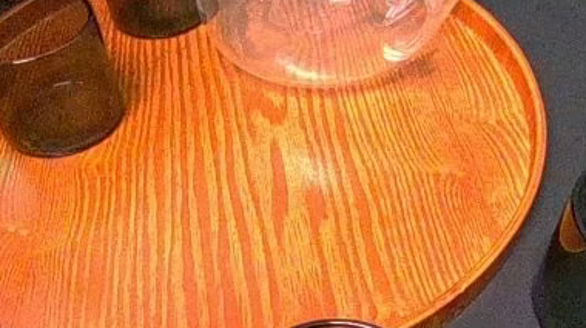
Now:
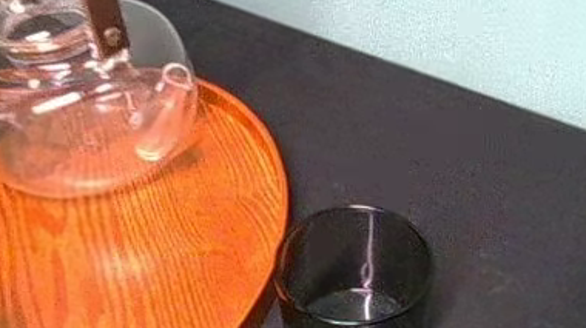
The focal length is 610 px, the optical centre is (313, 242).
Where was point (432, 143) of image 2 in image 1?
out of view
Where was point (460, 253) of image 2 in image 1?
out of view
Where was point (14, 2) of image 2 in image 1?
out of view
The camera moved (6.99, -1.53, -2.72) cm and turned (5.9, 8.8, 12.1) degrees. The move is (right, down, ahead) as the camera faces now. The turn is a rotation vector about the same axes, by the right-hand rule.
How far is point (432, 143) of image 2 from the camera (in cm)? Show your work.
In image 1: out of view, so can't triangulate
Estimated depth ≈ 38.8 cm
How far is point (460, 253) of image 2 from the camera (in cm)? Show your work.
In image 1: out of view, so can't triangulate
Estimated depth ≈ 32.3 cm
